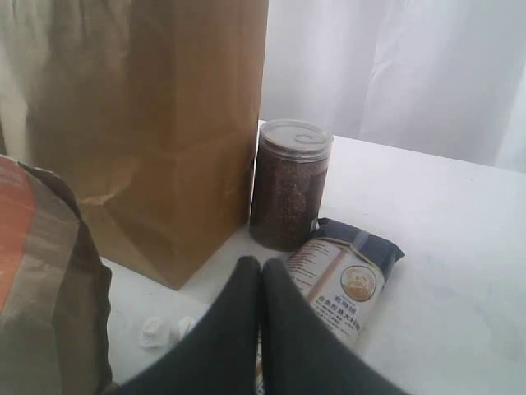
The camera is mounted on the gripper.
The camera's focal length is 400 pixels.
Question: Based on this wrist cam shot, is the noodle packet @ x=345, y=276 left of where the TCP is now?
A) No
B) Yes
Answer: A)

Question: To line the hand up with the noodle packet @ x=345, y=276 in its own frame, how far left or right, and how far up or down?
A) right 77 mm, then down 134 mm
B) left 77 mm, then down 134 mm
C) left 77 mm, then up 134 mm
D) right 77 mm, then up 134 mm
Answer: A)

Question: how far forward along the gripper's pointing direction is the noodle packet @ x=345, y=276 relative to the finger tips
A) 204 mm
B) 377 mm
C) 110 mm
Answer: A)

